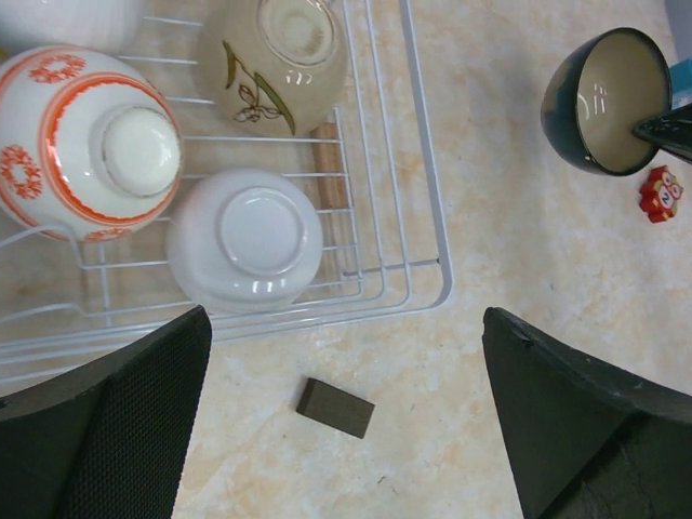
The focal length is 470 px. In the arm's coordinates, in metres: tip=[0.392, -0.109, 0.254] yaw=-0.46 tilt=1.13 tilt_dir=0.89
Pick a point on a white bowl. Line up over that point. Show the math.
White bowl: at (245, 235)
Going straight down, the gripper lands at: (218, 342)
Offset right in the image ≈ 0.000 m
Offset up in the image ≈ 0.064 m
Image right, in the arm's axes = (cos(yaw), sin(yaw)) = (cos(-0.46), sin(-0.46)) = (0.896, -0.444)
Image up, in the arm's axes = (-sin(yaw), cos(yaw)) = (0.444, 0.896)
Move = offset right × image right + offset up × image up = 0.000 × (0.896, -0.444) + 0.064 × (0.444, 0.896) = (0.028, 0.057) m
Goal = tip + move = (0.392, -0.109) + (0.028, 0.057) = (0.420, -0.052) m
Distance to move = √(0.028² + 0.057²) = 0.064 m
Lined up before moving (within 0.02 m)? 0.064 ≥ 0.02, so no
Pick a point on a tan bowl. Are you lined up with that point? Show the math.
Tan bowl: at (274, 48)
Going straight down, the gripper lands at: (218, 342)
Offset right in the image ≈ 0.008 m
Offset up in the image ≈ 0.190 m
Image right, in the arm's axes = (cos(yaw), sin(yaw)) = (cos(-0.46), sin(-0.46)) = (0.896, -0.444)
Image up, in the arm's axes = (-sin(yaw), cos(yaw)) = (0.444, 0.896)
Move = offset right × image right + offset up × image up = 0.008 × (0.896, -0.444) + 0.190 × (0.444, 0.896) = (0.092, 0.167) m
Goal = tip + move = (0.392, -0.109) + (0.092, 0.167) = (0.484, 0.058) m
Distance to move = √(0.092² + 0.167²) = 0.191 m
Lined up (within 0.02 m)? 0.191 ≥ 0.02, so no
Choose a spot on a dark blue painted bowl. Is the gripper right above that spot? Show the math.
Dark blue painted bowl: at (608, 91)
Going straight down, the gripper lands at: (218, 342)
Offset right in the image ≈ 0.311 m
Offset up in the image ≈ 0.226 m
Image right, in the arm's axes = (cos(yaw), sin(yaw)) = (cos(-0.46), sin(-0.46)) = (0.896, -0.444)
Image up, in the arm's axes = (-sin(yaw), cos(yaw)) = (0.444, 0.896)
Move = offset right × image right + offset up × image up = 0.311 × (0.896, -0.444) + 0.226 × (0.444, 0.896) = (0.379, 0.064) m
Goal = tip + move = (0.392, -0.109) + (0.379, 0.064) = (0.771, -0.045) m
Distance to move = √(0.379² + 0.064²) = 0.384 m
Lined up (within 0.02 m)? 0.384 ≥ 0.02, so no
